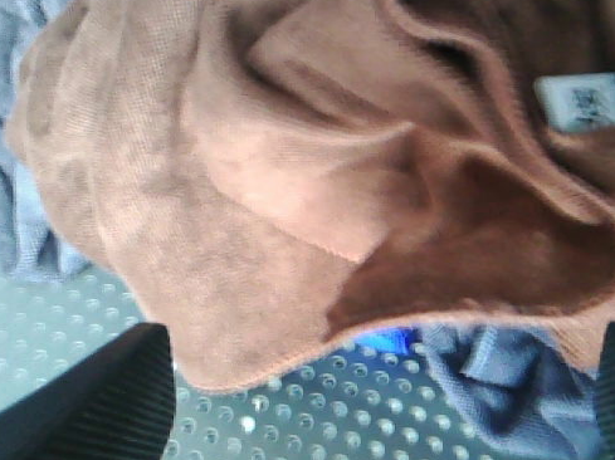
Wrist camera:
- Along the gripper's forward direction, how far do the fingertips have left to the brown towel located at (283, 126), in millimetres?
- Around 70 mm forward.
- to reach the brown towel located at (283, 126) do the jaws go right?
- no
